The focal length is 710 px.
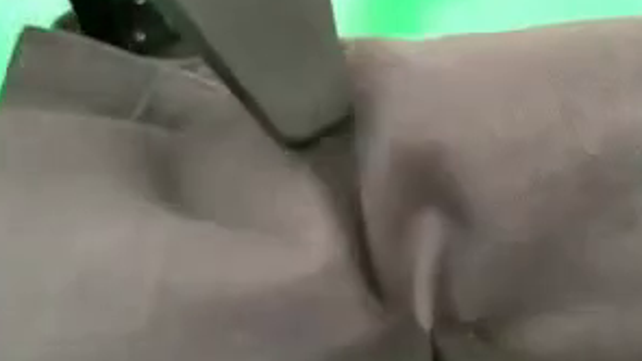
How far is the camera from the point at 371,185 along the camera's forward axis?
4.52 inches

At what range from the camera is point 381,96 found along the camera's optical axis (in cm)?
11.7

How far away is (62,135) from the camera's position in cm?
13.1

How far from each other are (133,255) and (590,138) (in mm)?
76

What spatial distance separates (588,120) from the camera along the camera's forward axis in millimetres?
110

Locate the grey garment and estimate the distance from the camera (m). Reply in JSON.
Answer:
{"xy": [388, 251], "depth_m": 0.112}

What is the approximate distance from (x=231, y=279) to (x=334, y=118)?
0.101ft

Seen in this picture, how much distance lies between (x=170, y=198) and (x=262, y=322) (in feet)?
0.099

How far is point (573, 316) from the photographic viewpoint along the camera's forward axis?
106 mm

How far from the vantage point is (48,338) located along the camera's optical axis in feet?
0.372

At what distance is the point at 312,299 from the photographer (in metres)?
0.111

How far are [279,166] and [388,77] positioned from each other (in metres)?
0.024

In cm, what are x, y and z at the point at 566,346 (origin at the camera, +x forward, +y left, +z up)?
(10.4, -3.8, -2.5)

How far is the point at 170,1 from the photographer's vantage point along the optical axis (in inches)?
4.50

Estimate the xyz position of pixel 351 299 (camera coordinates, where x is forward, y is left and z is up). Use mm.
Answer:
(111, -5, -19)
